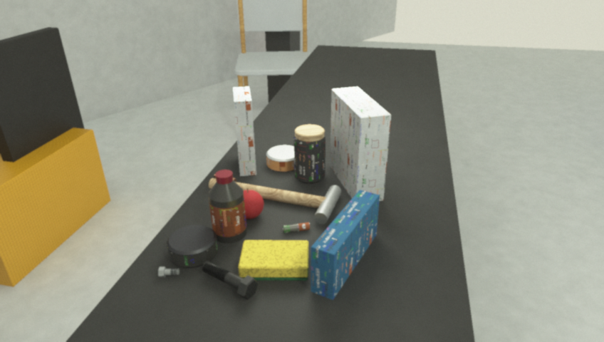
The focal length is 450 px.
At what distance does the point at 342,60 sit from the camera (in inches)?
76.34

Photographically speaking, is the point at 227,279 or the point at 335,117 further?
the point at 335,117

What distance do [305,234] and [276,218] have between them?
8.1 centimetres

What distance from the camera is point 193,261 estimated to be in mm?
752

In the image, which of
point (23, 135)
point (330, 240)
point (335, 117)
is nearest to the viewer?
point (330, 240)

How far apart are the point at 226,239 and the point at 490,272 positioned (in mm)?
1227

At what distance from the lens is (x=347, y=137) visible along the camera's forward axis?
926 millimetres

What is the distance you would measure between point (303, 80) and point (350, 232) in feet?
3.567

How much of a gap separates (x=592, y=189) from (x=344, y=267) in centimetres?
200.7

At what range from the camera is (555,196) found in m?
2.137

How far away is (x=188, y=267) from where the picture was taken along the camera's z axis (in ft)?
2.484

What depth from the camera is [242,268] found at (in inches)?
28.41

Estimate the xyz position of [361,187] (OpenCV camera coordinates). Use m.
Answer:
(0.122, 0.033, 0.914)

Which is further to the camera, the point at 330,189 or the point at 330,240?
the point at 330,189

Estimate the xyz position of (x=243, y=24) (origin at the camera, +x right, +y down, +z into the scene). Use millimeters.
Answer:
(-349, -880, 2689)

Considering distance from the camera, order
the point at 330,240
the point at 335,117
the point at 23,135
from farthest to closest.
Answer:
the point at 23,135 > the point at 335,117 > the point at 330,240

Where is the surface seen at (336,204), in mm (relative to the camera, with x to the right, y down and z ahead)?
(72, 69, 935)

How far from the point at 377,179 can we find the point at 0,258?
1396 mm

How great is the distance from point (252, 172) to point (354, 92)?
11.70 inches

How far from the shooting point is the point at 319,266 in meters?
0.676

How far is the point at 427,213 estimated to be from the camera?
2.958ft

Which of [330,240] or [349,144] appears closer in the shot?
[330,240]

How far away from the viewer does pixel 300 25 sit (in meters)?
2.713
